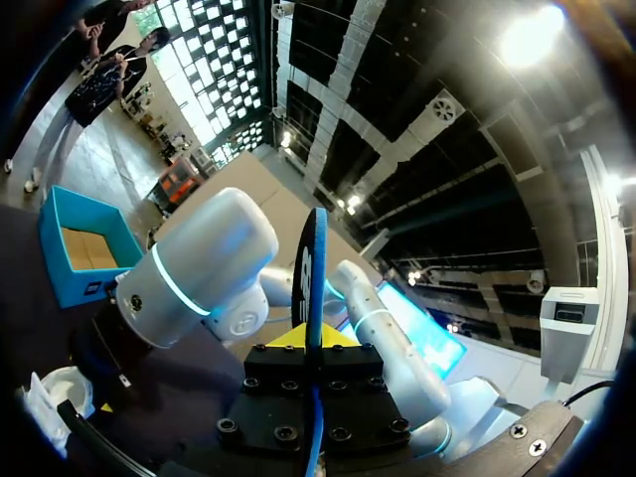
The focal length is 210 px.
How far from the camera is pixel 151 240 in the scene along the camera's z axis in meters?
2.164

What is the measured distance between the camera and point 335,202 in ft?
28.464

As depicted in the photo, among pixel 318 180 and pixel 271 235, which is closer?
pixel 271 235

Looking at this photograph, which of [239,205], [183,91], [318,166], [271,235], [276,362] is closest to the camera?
[276,362]

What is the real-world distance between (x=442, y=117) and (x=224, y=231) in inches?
195.05

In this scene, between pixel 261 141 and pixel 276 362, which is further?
pixel 261 141

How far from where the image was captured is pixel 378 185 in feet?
21.019

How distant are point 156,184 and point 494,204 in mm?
7172

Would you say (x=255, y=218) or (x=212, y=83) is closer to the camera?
(x=255, y=218)

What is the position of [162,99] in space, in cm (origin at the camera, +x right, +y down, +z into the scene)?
(-480.7, -449.4, 403.6)

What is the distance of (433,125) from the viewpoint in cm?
359.2

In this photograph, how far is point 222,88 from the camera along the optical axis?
211.08 inches

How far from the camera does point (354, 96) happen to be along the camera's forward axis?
457.1 centimetres

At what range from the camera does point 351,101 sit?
4769 mm

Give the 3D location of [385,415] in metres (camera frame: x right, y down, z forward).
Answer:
(0.022, 0.056, 0.049)

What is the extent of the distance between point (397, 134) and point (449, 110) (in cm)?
170.8

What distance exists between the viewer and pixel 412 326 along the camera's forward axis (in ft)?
5.192

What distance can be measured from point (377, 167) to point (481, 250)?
13.138ft

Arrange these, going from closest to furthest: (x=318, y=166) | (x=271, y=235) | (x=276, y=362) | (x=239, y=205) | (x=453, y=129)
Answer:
(x=276, y=362), (x=239, y=205), (x=271, y=235), (x=453, y=129), (x=318, y=166)

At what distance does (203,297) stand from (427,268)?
27.785 ft

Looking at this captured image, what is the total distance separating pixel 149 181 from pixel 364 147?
5.888 metres

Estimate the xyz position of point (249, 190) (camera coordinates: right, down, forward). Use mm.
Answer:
(-803, -645, 2403)

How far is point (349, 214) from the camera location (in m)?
8.603
